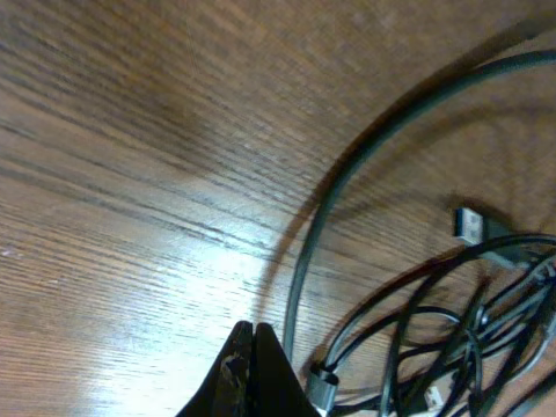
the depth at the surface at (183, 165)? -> ~9.9 cm.
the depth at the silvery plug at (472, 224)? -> ~15.2 cm.
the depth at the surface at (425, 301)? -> ~18.2 cm.
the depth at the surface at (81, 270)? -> ~10.8 cm.
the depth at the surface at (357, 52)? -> ~9.7 cm.
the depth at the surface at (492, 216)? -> ~15.7 cm.
